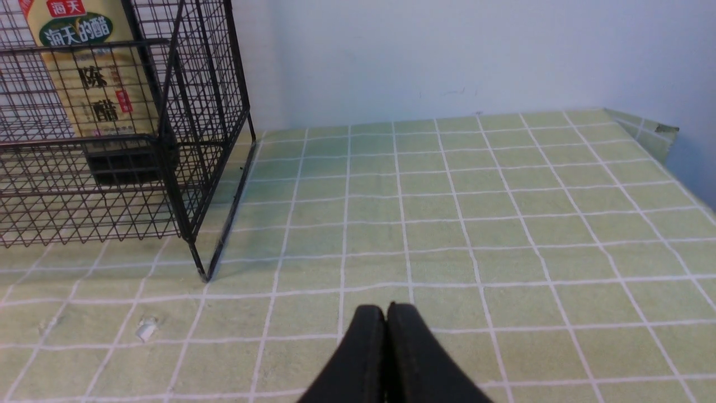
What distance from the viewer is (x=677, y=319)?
333 mm

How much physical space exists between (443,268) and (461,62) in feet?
0.883

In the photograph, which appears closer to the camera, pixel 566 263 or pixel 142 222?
pixel 566 263

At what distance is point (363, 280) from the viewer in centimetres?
37.8

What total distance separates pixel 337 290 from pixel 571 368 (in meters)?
0.163

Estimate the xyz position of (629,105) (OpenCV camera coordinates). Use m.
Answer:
(0.301, -0.122, 0.590)

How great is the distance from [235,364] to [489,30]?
412 mm

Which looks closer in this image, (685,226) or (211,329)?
(211,329)

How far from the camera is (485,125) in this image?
578 millimetres

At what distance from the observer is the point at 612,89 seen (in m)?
0.577

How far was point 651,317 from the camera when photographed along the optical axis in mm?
336

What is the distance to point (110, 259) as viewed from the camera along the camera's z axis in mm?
413

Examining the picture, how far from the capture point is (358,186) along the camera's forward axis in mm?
484

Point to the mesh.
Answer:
[184,168]

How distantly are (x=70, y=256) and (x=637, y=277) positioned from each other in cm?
44.1

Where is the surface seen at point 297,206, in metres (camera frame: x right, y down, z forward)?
(-0.064, -0.004, 0.460)

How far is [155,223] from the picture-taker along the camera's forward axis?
45.1 cm
